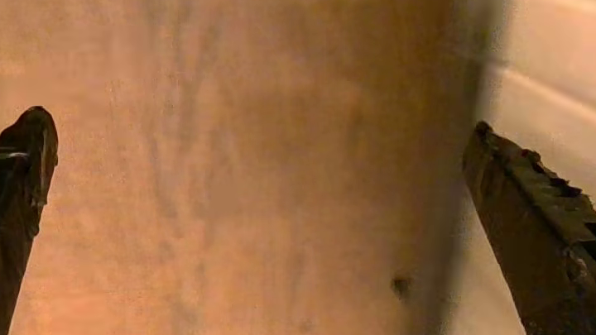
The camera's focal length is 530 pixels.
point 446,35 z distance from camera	423 millimetres
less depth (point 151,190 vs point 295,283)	Point 151,190
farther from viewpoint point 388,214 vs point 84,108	Point 388,214
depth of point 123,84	389 millimetres
